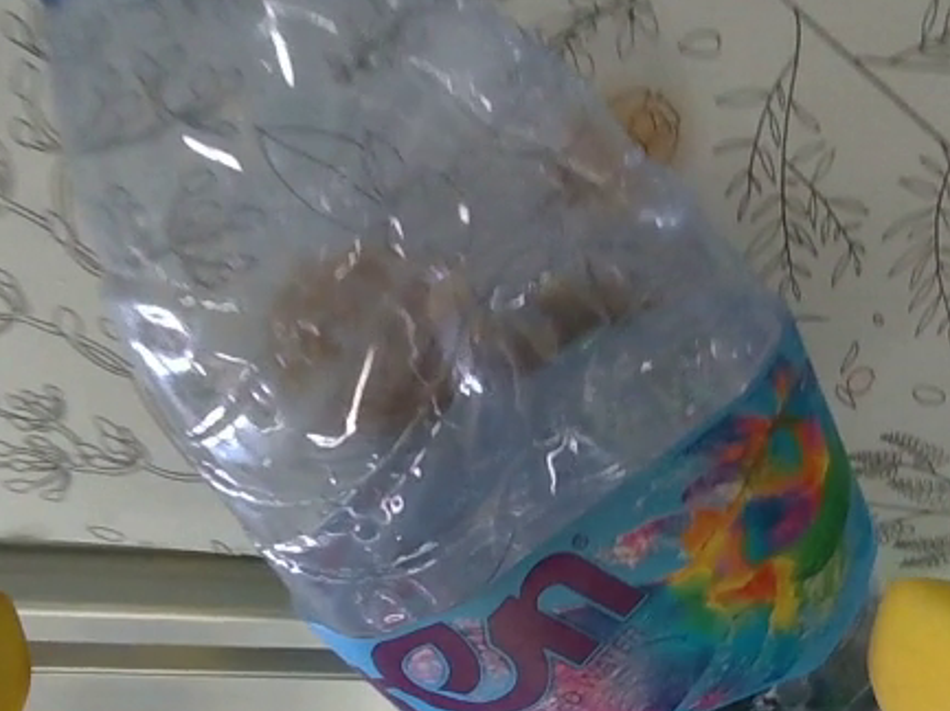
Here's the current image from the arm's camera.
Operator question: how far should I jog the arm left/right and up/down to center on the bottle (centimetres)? 0.9 centimeters right, 0.7 centimeters up
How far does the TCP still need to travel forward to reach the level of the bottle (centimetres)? 3.2 centimeters
